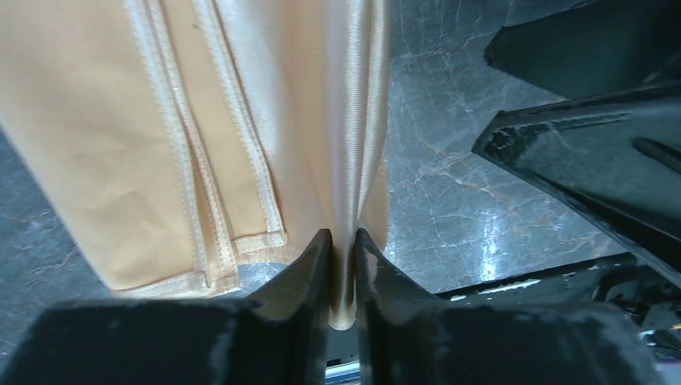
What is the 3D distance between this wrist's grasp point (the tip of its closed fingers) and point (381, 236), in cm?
6.0

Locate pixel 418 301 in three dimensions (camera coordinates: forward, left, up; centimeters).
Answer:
(7.4, -1.6, -2.3)

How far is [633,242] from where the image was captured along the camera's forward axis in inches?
3.62

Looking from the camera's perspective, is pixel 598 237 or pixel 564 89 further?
pixel 598 237

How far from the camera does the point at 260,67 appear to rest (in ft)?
0.473

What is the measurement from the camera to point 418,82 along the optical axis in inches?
6.45

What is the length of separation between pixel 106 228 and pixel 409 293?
0.481ft

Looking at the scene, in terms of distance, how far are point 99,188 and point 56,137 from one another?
0.084 feet

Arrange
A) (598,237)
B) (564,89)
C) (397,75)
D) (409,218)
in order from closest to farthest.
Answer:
(564,89)
(397,75)
(409,218)
(598,237)

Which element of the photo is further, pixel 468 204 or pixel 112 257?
pixel 468 204

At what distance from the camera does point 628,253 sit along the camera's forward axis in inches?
9.86

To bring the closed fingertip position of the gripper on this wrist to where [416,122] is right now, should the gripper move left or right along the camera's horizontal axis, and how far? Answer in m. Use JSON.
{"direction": "right", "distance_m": 0.037}

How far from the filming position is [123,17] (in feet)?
0.416

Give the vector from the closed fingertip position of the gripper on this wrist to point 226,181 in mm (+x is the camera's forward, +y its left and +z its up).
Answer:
(17, 55, 24)

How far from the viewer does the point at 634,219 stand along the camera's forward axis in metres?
0.095

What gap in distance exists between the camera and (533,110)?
0.297 feet

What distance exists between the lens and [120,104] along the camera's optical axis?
0.140m

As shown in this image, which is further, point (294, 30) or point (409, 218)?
point (409, 218)

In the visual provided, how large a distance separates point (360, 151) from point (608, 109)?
7.9cm

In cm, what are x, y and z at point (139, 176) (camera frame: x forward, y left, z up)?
(15.4, 9.2, 0.7)

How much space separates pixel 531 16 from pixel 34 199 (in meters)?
0.247

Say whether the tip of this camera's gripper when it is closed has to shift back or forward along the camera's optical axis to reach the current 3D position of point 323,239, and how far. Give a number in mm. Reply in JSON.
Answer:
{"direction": "back", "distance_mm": 21}

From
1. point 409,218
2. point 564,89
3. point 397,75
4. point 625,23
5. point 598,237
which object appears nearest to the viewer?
point 625,23

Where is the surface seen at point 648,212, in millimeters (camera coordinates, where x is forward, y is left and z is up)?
(93, -82, -5)

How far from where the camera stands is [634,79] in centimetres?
12.9

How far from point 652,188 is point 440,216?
12.1 cm

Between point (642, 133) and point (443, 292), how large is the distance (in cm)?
18.0
